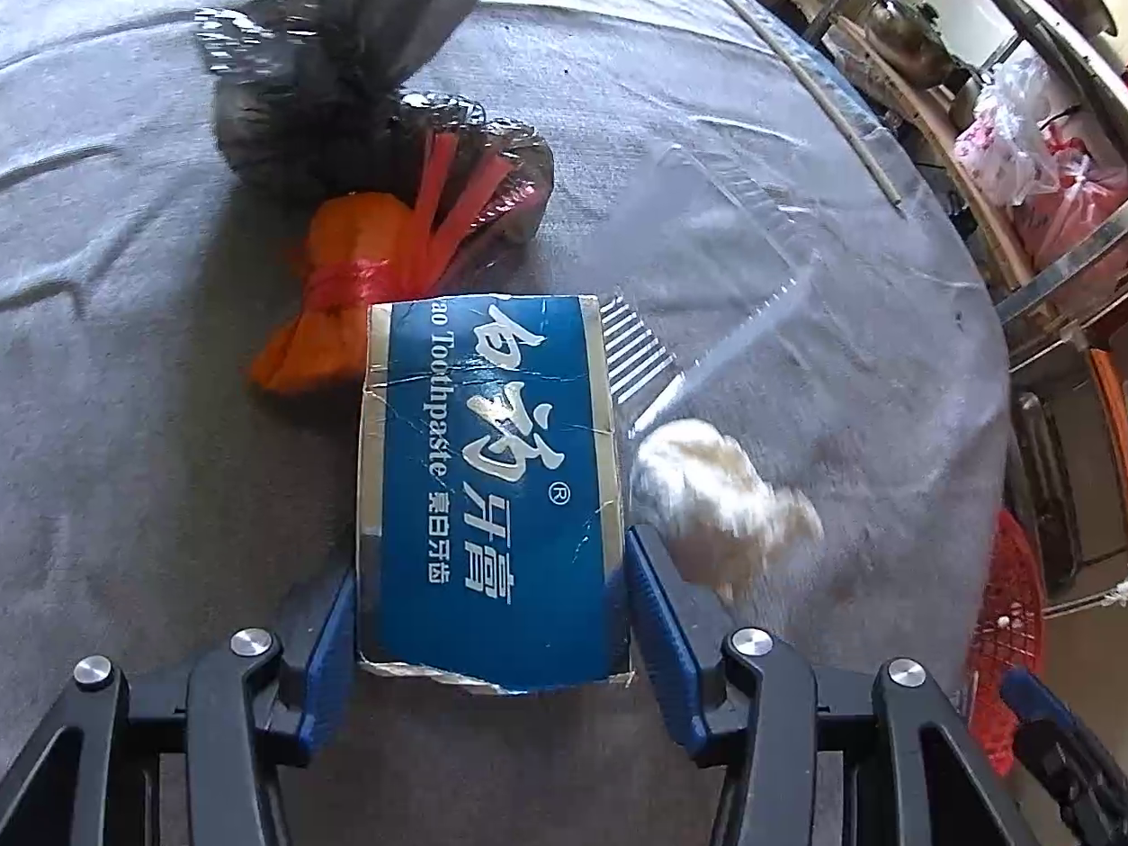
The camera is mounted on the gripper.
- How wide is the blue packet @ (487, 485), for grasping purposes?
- About 53 mm.
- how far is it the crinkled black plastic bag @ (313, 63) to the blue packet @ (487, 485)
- About 124 mm.
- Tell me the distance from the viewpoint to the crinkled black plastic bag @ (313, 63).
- About 130 mm.
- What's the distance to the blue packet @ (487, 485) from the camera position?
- About 106 mm.
